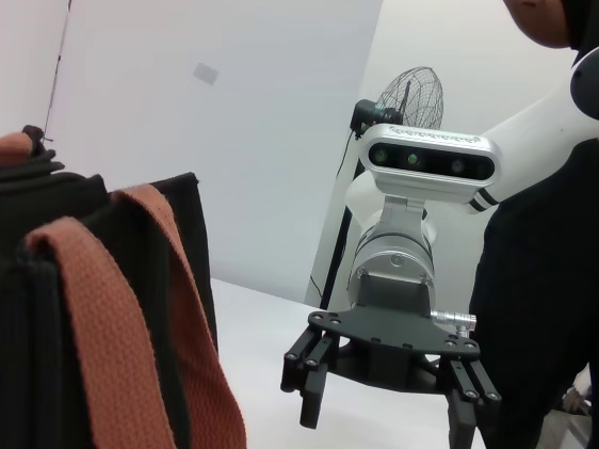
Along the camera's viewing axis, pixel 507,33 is 255 cm out.
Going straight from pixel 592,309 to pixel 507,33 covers 179 cm.
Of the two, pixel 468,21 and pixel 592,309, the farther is pixel 468,21.
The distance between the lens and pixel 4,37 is 71 cm.
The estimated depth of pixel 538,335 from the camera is 108 cm.
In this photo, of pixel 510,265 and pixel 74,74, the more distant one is pixel 510,265.
